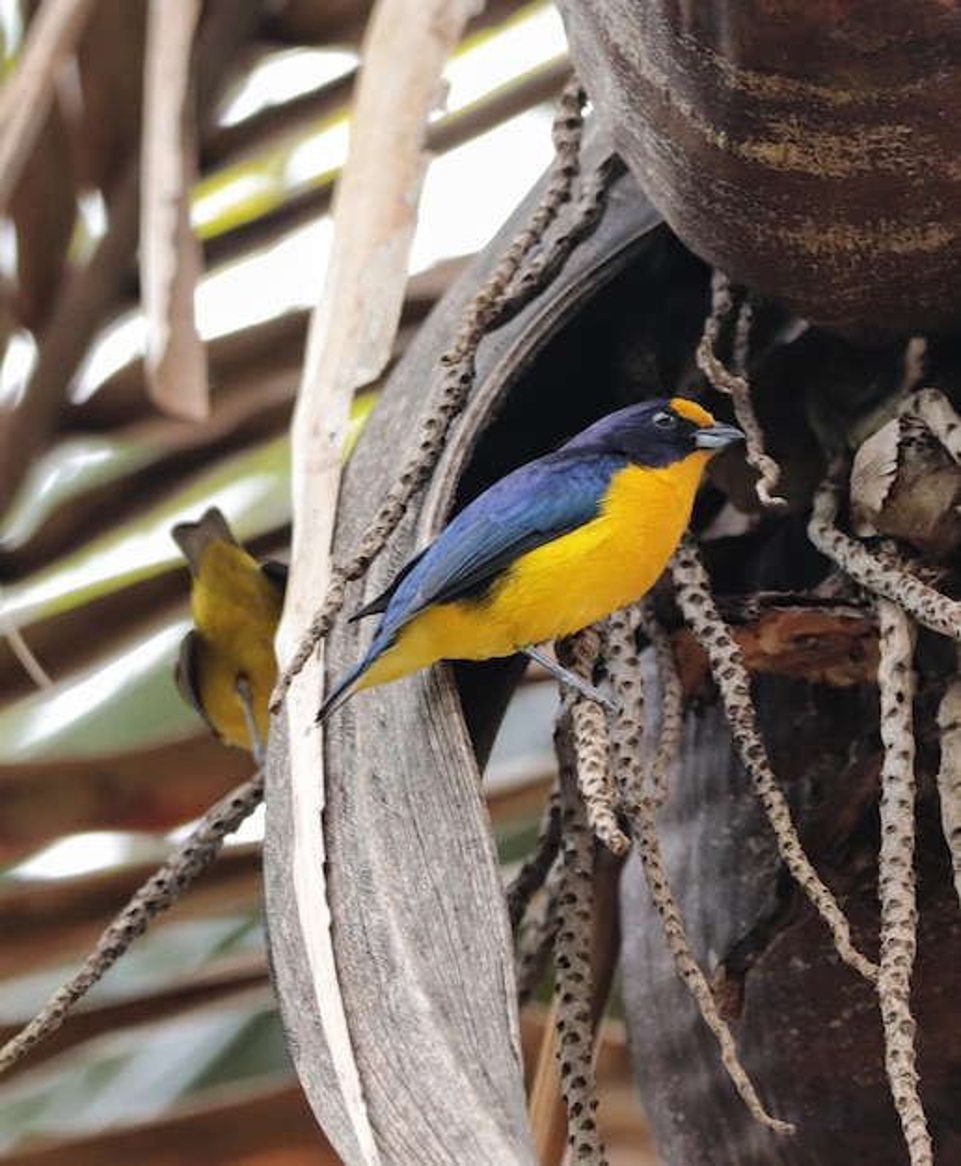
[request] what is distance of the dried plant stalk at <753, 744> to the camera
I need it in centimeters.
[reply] The camera is 59.9 centimeters from the dried plant stalk at <753, 744>.
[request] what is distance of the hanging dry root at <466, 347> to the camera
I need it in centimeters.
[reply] The camera is 64.4 centimeters from the hanging dry root at <466, 347>.
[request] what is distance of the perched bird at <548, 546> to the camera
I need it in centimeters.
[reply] The camera is 73.0 centimeters from the perched bird at <548, 546>.
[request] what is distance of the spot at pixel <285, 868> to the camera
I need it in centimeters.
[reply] The camera is 60.9 centimeters from the spot at pixel <285, 868>.
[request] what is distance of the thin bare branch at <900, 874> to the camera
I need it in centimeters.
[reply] The camera is 56.7 centimeters from the thin bare branch at <900, 874>.
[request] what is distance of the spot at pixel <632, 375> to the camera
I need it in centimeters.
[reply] The camera is 75.2 centimeters from the spot at pixel <632, 375>.
